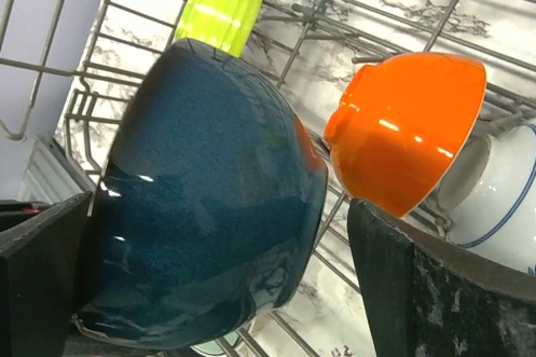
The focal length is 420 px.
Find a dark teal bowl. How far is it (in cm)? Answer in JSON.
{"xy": [203, 215], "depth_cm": 11.9}
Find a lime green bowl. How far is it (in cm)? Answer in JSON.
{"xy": [219, 10], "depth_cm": 36.1}
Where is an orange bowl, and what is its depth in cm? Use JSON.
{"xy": [408, 128], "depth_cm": 23.0}
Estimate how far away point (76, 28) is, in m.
0.706
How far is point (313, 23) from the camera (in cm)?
39.0
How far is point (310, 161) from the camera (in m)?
0.148
